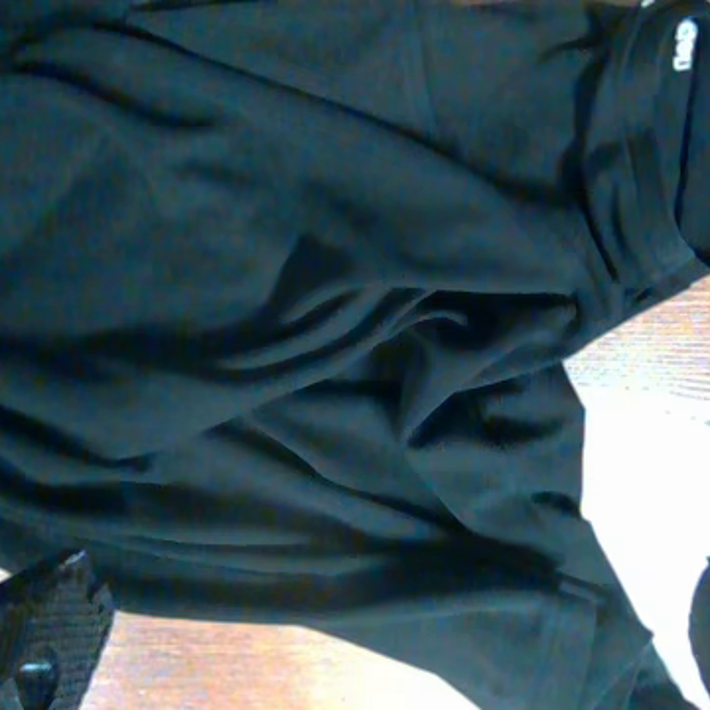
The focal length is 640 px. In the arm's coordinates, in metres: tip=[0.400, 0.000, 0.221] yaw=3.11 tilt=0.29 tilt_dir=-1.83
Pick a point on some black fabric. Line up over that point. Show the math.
Black fabric: pixel (210, 255)
Going straight down, the gripper lands at: (370, 356)
Offset right in the image: about -0.078 m
Offset up in the image: about 0.049 m
Image right, in the arm's axes = (cos(yaw), sin(yaw)) = (cos(3.11), sin(3.11)) = (-1.000, 0.032)
Image up, in the arm's axes = (-sin(yaw), cos(yaw)) = (-0.032, -1.000)
Move = offset right * image right + offset up * image up = -0.078 * (-1.000, 0.032) + 0.049 * (-0.032, -1.000) = (0.076, -0.051) m
New position = tip + move = (0.400, 0.000) + (0.076, -0.051) = (0.476, -0.051) m
Length of the move = sqrt(0.076^2 + (-0.051)^2) = 0.092 m
Lined up before moving (within 0.02 m)? 0.092 >= 0.02, so no
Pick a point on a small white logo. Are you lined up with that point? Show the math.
Small white logo: pixel (687, 30)
Going straight down, the gripper lands at: (370, 356)
Offset right in the image: about 0.146 m
Offset up in the image: about 0.152 m
Image right, in the arm's axes = (cos(yaw), sin(yaw)) = (cos(3.11), sin(3.11)) = (-1.000, 0.032)
Image up, in the arm's axes = (-sin(yaw), cos(yaw)) = (-0.032, -1.000)
Move = offset right * image right + offset up * image up = 0.146 * (-1.000, 0.032) + 0.152 * (-0.032, -1.000) = (-0.151, -0.147) m
New position = tip + move = (0.400, 0.000) + (-0.151, -0.147) = (0.249, -0.147) m
Length of the move = sqrt((-0.151)^2 + (-0.147)^2) = 0.211 m
Lined up (within 0.02 m)? 0.211 >= 0.02, so no
